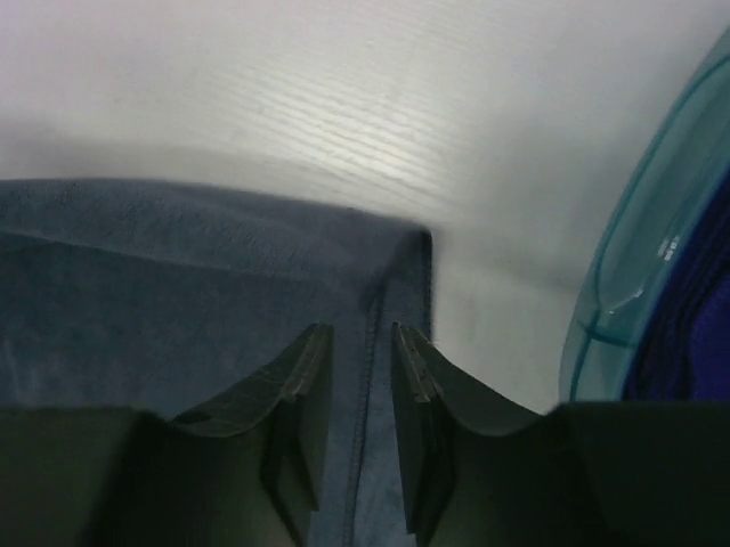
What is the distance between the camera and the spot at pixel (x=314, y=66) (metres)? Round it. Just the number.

0.23

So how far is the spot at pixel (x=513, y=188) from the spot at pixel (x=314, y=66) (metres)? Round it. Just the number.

0.12

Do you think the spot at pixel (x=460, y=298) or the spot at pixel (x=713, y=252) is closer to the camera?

spot at pixel (x=713, y=252)

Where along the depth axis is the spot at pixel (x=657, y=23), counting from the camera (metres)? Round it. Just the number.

0.20

